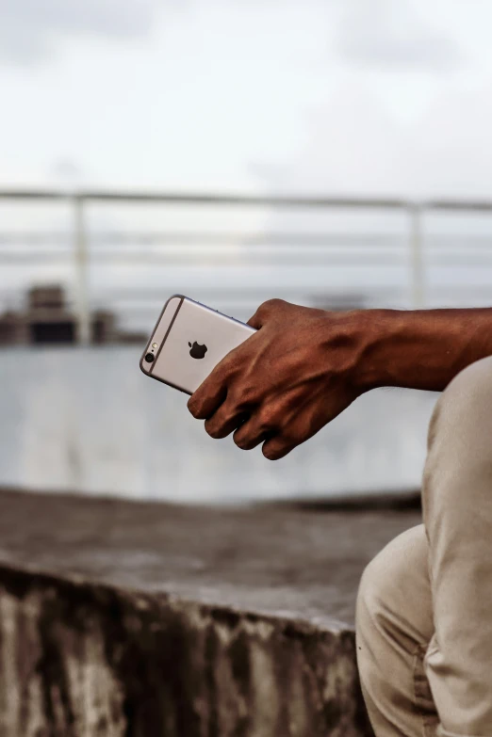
please estimate depth for the smartphone
Give it in millimeters. Just the number.
Answer: 1129
Teleop here, how wide is the smartphone so I can set the jaws in millimeters? Just the number.
Answer: 66
